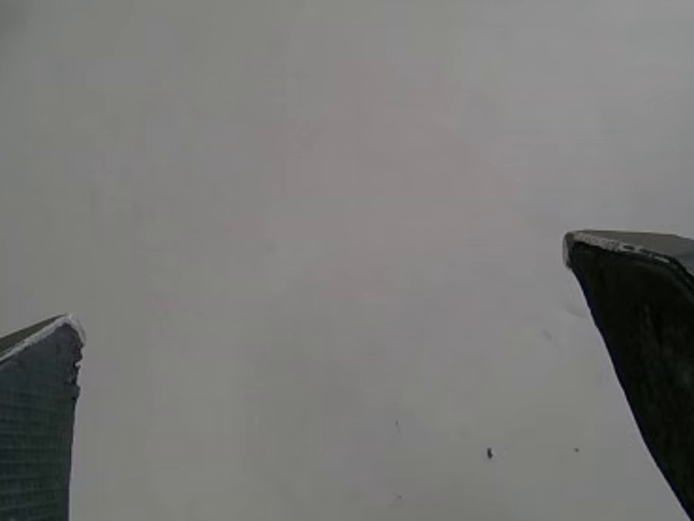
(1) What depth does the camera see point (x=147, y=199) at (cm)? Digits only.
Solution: 21.6
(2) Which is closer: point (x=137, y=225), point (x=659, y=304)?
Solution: point (x=659, y=304)
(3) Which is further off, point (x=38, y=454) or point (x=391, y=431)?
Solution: point (x=391, y=431)
